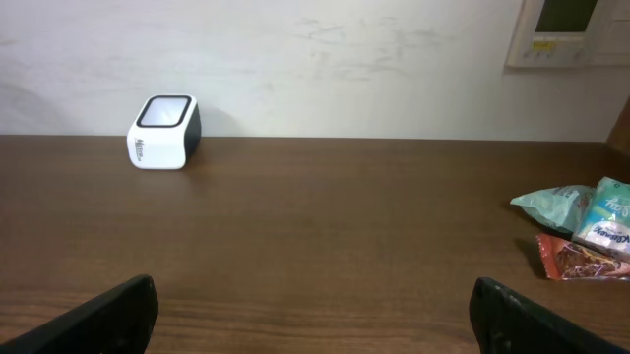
[request] how far sideways is the packets at <583, 228> from the tool tip
Answer in m. A rough figure will do. Answer in JSON. Positive means right.
[reply] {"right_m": 0.29}
[request] How far forward along the gripper's pointing direction does the packets at <583, 228> sit relative to the gripper's fingertips? Answer in m. A rough figure will do. Answer in JSON.
[reply] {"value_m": 0.22}
